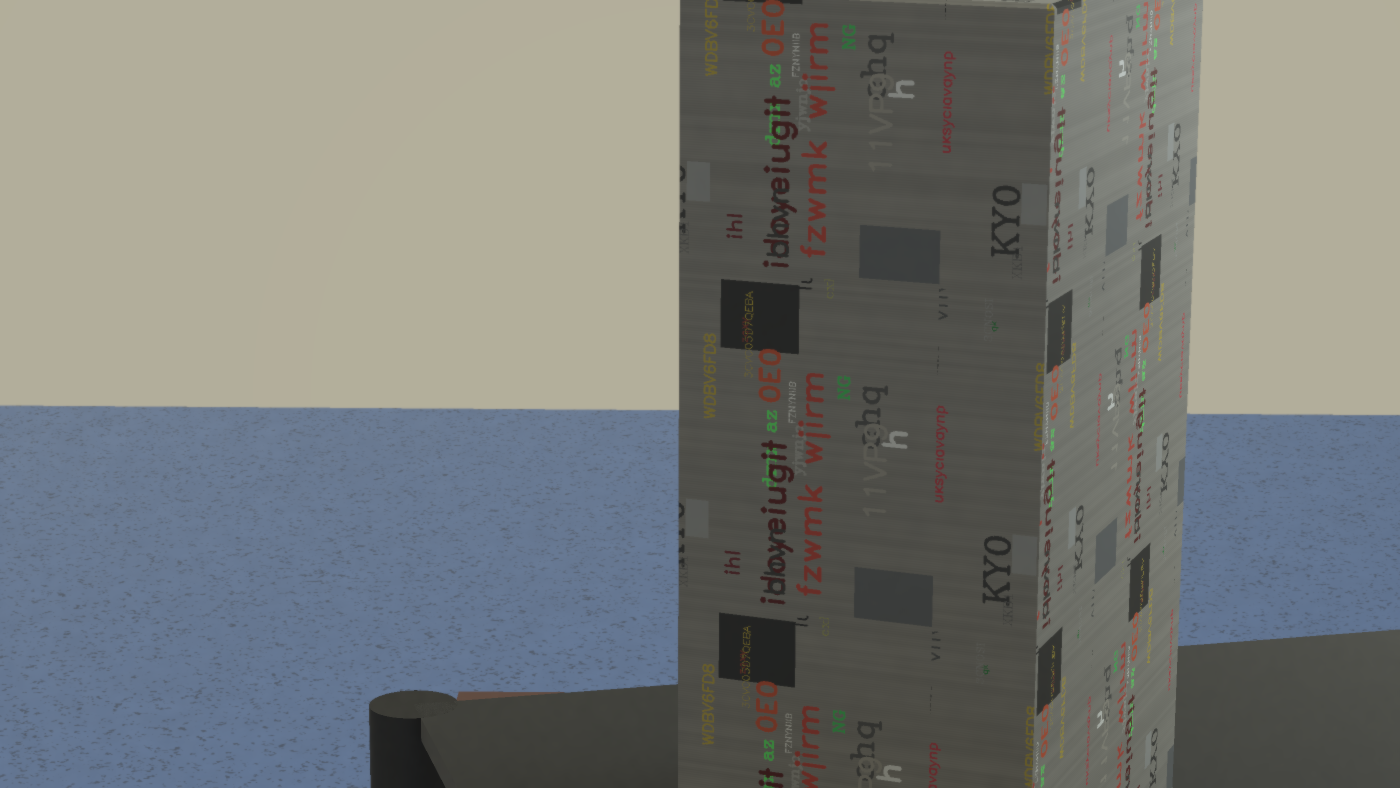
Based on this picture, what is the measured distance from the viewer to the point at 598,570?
163.49 inches

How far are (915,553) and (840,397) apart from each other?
0.03 m

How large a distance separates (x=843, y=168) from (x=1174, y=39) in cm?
8.8

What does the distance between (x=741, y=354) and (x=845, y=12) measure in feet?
0.20

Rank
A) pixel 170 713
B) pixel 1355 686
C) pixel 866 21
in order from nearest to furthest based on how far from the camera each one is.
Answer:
pixel 866 21 → pixel 1355 686 → pixel 170 713

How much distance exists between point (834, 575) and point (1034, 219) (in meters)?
0.07

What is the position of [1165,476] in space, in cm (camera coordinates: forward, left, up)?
(60.1, -8.9, -1.6)

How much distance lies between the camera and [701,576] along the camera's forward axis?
548 mm

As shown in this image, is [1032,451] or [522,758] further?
[522,758]

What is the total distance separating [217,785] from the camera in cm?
334.0

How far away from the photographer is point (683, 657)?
0.55 metres

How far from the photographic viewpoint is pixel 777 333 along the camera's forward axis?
0.53 metres

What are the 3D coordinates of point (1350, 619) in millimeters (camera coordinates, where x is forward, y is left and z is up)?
(3949, -816, -283)

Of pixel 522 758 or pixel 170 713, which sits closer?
pixel 522 758

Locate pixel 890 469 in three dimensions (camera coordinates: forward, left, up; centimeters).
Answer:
(53.0, -3.2, -1.3)

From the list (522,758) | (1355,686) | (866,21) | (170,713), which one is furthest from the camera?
(170,713)

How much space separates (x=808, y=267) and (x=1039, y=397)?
4.5 centimetres

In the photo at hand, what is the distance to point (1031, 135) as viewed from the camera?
509 millimetres

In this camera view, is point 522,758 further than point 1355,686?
No

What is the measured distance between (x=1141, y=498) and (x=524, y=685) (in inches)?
122.90

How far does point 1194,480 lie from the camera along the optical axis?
15.202 feet

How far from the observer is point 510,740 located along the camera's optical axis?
67.2 centimetres

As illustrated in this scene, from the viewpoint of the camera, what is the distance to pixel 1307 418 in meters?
5.03
